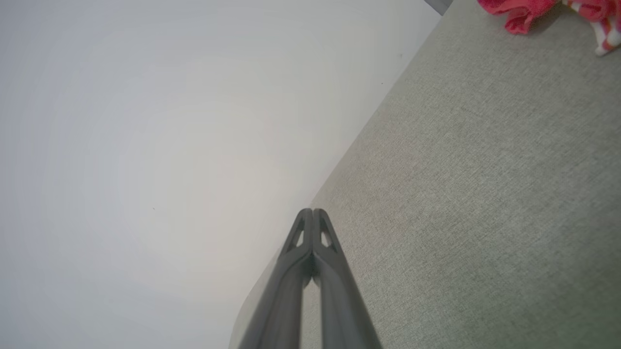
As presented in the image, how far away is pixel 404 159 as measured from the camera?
0.813 ft

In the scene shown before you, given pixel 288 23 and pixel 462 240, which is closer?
pixel 462 240

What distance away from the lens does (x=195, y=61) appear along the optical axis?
0.49 metres

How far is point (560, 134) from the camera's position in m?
0.13

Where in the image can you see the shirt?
[522,9]

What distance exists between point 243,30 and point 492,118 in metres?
0.48

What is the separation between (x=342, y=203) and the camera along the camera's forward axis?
0.34 metres

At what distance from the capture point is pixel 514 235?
0.441ft

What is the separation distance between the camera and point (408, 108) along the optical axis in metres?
0.28

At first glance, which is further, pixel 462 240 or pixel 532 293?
pixel 462 240

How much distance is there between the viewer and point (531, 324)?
11.4 cm

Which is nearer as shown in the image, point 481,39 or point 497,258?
point 497,258

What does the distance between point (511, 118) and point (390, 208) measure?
120 millimetres

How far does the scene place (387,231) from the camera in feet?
0.74

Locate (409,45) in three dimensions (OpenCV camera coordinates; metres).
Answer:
(0.217, -0.281, 0.516)

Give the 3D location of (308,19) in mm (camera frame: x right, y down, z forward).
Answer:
(-2, -315, 482)

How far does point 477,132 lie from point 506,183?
0.167 ft

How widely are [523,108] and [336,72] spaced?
0.42 metres
